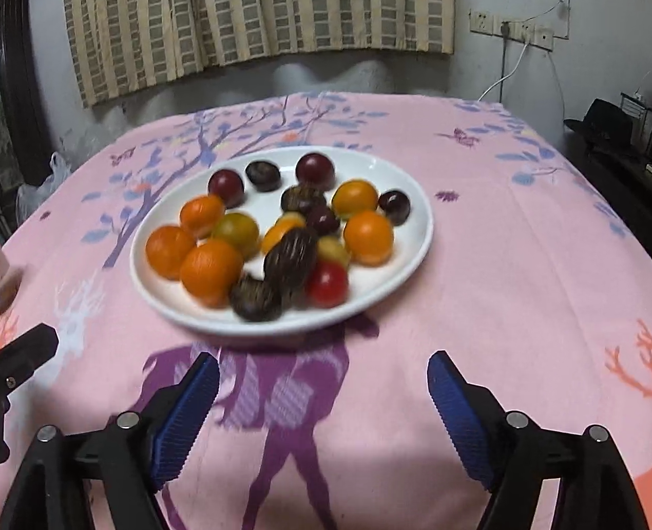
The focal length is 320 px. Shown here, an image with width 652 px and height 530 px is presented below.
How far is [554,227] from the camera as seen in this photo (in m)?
0.249

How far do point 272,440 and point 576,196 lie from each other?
392 millimetres

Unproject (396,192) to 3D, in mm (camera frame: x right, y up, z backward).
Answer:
(58, 61, -254)

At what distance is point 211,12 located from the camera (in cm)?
66.6

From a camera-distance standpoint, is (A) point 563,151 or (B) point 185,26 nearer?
(B) point 185,26

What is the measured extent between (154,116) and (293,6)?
0.697m

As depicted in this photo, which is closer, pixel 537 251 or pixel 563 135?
pixel 537 251

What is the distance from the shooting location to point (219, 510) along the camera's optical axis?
12.0 cm

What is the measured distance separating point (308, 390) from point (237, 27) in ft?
3.264

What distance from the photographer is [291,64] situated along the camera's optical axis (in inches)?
36.33

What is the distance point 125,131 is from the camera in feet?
3.554

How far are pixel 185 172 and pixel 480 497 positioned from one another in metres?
0.471

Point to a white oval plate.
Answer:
[405,257]

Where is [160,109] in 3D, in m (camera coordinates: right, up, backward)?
(-0.655, 0.623, -1.026)

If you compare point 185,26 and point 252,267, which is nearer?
point 252,267

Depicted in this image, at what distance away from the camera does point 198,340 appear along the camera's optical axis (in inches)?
7.88

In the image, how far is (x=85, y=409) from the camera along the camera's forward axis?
0.521 feet

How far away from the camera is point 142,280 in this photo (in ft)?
0.677
